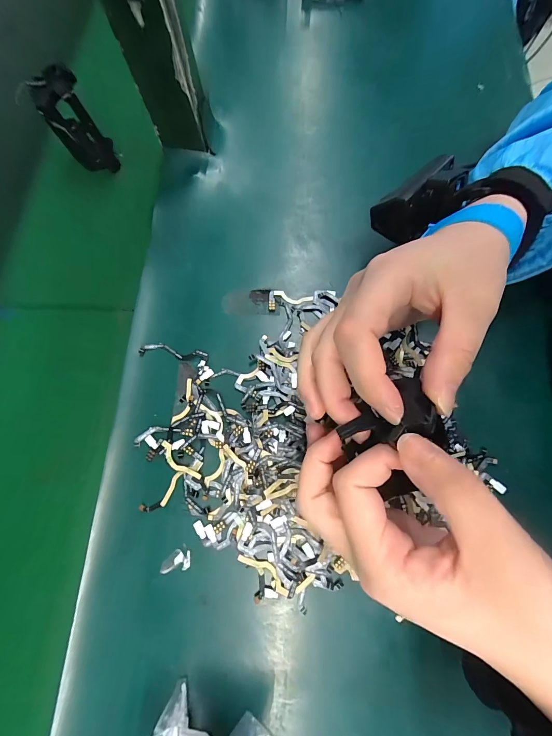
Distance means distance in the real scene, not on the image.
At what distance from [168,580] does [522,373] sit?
301 millimetres

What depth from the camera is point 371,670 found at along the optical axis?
7.65 inches

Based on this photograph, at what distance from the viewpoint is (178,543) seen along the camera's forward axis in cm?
21.5

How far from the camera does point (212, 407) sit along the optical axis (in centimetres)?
23.9

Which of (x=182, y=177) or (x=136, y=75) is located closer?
(x=136, y=75)

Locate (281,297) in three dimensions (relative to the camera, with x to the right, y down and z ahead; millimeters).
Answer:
(5, -58, 265)

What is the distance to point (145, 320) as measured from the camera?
0.26 meters

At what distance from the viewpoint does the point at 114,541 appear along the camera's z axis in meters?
0.21

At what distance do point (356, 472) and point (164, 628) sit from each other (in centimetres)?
16.6

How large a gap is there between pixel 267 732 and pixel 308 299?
0.28 m

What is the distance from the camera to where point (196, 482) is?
223 millimetres

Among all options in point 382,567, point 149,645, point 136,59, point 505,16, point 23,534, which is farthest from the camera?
point 505,16

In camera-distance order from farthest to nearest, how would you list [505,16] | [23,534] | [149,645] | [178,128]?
1. [505,16]
2. [23,534]
3. [178,128]
4. [149,645]

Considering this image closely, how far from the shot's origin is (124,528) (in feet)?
0.71

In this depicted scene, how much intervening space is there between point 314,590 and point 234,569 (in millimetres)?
53

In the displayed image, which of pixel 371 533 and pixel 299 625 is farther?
pixel 299 625

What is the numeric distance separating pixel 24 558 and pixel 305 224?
45.0cm

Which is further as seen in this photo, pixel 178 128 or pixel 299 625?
pixel 178 128

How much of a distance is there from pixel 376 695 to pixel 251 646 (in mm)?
82

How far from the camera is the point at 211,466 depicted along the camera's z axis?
22.6 cm

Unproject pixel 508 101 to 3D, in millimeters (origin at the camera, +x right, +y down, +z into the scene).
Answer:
(581, -665, 803)

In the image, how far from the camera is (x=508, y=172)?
0.19 metres

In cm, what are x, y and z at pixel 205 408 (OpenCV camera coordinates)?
(-5.2, 3.0, 23.8)
